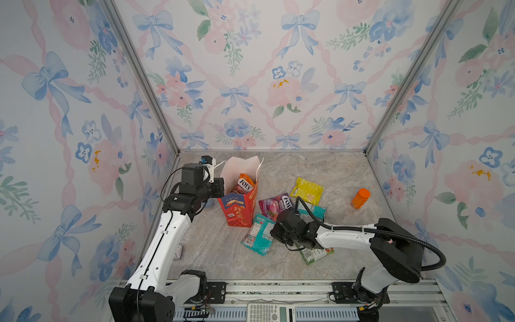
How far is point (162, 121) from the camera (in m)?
1.066
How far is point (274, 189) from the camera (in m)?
1.057
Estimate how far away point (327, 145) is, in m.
1.250
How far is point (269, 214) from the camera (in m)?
0.942
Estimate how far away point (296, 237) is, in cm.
70.0
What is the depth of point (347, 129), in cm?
115.6
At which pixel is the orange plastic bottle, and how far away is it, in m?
(362, 195), 0.915 m
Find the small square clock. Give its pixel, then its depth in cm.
(177, 255), 81.6 cm
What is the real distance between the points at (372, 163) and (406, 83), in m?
0.475
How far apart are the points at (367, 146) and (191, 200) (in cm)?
111.9
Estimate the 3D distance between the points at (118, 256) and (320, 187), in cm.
93.0
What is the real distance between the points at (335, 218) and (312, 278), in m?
0.298
